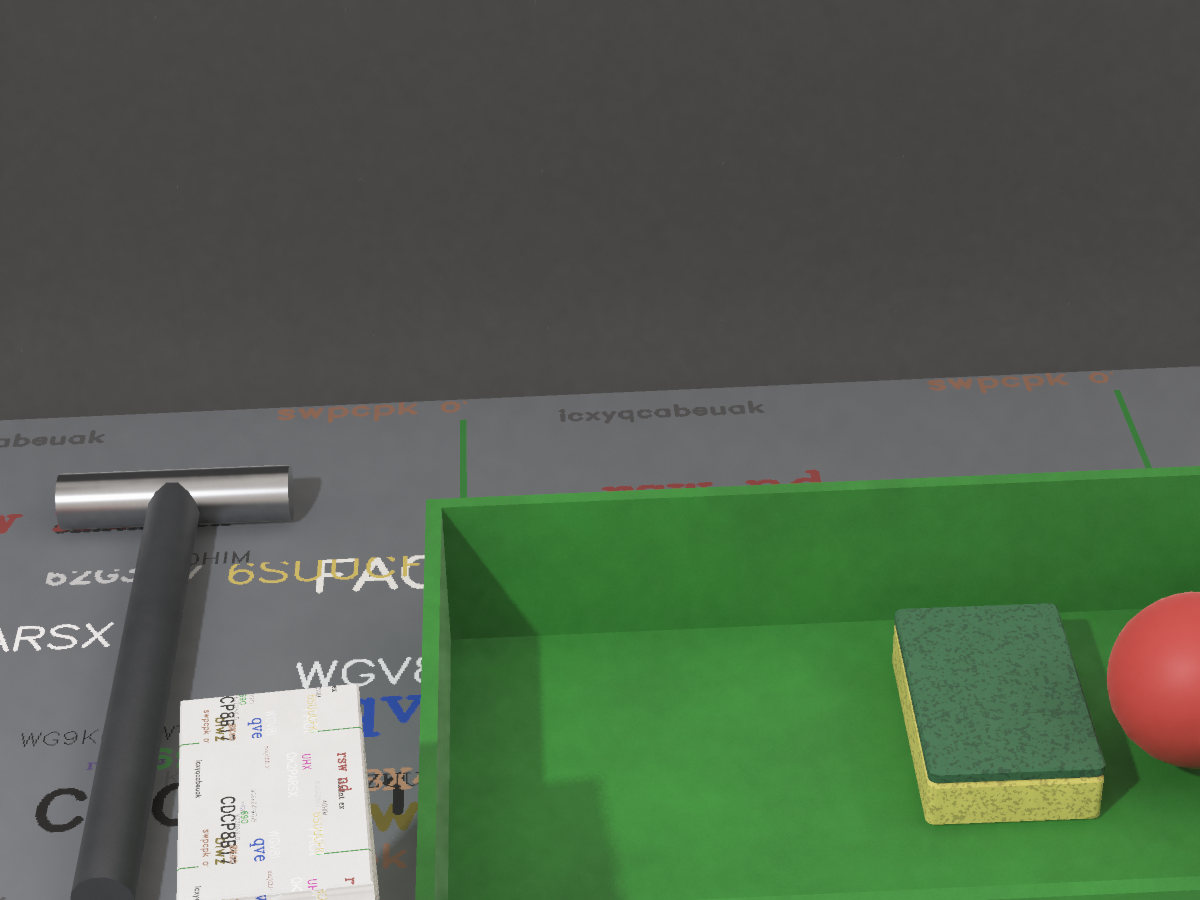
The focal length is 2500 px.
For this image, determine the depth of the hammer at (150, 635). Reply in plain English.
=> 1.09 metres from the camera.
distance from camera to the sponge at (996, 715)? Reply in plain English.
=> Depth: 1.02 metres.
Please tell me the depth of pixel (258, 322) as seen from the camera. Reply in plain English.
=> Estimated at 1.35 metres.
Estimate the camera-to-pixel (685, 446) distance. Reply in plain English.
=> The depth is 1.25 metres.
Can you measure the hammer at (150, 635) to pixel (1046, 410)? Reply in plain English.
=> ~0.47 metres
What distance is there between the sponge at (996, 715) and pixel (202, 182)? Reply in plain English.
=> Approximately 0.52 metres.
